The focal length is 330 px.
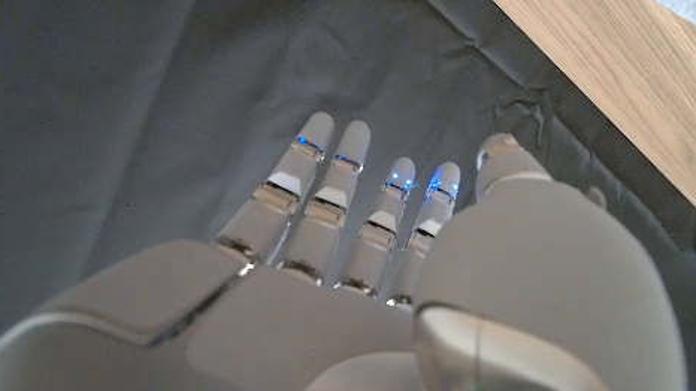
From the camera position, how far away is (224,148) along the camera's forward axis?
1.264 feet

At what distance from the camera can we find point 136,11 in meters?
0.348

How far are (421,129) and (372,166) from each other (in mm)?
74

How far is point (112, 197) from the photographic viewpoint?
392 mm

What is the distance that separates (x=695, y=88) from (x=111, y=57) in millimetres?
563

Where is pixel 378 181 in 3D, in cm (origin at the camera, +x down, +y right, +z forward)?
(-1.6, 4.0, 40.8)

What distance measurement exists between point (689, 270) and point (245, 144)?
772 millimetres

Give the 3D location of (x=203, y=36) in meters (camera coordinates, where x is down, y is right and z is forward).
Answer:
(-0.148, -0.144, 0.357)

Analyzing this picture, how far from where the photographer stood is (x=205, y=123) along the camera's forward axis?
1.239 feet

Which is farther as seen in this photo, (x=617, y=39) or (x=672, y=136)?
(x=672, y=136)

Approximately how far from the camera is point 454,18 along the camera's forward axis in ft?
1.235

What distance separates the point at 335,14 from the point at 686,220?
0.646 meters

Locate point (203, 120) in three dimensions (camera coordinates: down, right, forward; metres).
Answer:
(-0.074, -0.153, 0.377)

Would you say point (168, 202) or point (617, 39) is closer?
point (617, 39)

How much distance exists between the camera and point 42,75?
0.357 m

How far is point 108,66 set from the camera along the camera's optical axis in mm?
358

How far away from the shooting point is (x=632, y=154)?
0.459 m

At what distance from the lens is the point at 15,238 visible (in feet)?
1.304

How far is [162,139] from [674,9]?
1.485 ft

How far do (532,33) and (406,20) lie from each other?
0.511ft
